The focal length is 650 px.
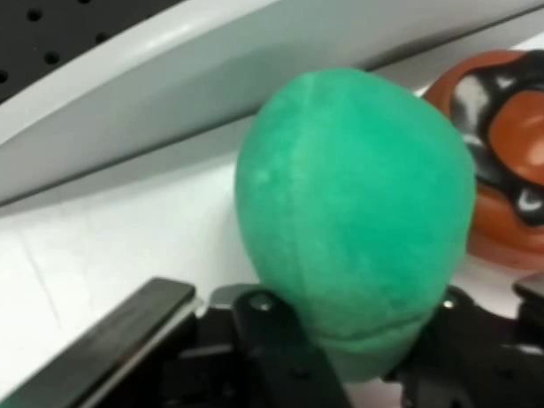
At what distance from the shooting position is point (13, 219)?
17.5 centimetres

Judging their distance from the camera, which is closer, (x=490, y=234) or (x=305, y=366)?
(x=305, y=366)

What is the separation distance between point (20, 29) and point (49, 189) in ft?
0.508

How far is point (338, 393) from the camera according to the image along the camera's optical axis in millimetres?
96

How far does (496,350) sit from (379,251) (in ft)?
0.089

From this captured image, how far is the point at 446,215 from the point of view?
0.132 meters

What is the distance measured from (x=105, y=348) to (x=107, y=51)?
70 millimetres

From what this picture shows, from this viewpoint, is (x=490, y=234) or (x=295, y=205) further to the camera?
(x=490, y=234)

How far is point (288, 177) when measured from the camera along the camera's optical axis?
12.9 cm

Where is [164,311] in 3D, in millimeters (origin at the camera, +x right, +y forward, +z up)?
(-20, 119, -20)

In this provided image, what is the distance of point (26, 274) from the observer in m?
0.171

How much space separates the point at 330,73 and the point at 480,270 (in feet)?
0.254

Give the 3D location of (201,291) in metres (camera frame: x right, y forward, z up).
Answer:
(-0.019, 0.175, -0.024)

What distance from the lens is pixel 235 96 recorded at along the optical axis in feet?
0.595

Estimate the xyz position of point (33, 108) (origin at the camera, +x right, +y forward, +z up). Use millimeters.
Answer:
(-56, 148, 22)

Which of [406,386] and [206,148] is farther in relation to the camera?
[206,148]

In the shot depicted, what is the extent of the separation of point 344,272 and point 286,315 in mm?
14

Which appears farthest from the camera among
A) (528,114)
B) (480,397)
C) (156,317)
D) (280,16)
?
(528,114)

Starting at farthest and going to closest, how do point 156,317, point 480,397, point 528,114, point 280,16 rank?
point 528,114, point 280,16, point 156,317, point 480,397

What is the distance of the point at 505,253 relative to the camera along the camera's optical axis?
17.4 centimetres

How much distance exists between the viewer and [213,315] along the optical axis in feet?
0.400

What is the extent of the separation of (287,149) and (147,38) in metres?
0.042

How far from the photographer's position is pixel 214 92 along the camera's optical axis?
0.568 ft
